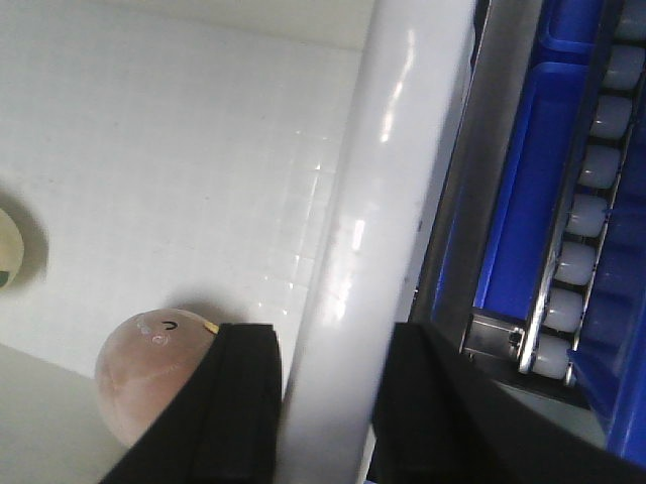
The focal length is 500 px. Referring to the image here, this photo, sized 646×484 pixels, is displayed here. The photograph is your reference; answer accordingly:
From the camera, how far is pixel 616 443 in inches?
8.21

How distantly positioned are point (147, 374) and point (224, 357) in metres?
0.177

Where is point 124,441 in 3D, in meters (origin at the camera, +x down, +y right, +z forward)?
(0.108, -0.100, 0.254)

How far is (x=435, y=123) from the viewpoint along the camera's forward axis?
3.23 inches

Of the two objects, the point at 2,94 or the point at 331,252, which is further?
the point at 2,94

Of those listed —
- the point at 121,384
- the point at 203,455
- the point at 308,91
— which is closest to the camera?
the point at 203,455

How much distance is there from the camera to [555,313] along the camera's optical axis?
362 millimetres

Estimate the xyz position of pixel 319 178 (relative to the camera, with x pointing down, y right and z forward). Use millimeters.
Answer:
(-31, -2, 314)

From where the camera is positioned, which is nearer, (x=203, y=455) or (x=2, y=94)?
(x=203, y=455)

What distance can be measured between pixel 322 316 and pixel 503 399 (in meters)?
0.032

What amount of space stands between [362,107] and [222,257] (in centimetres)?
26.3

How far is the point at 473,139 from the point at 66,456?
1.095ft

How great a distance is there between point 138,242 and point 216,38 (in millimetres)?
147

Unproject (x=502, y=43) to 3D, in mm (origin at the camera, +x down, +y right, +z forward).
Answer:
(-138, 134, 374)

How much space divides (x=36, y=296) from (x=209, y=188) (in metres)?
0.158

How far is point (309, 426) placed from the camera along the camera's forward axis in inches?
3.36

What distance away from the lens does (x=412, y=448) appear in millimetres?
79

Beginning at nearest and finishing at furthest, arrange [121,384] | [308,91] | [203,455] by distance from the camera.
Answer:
[203,455] < [121,384] < [308,91]

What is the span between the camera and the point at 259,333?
106 millimetres

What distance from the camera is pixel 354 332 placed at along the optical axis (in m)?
0.084

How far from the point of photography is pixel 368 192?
8.3 centimetres

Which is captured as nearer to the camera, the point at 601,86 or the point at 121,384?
the point at 121,384

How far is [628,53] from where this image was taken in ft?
1.200
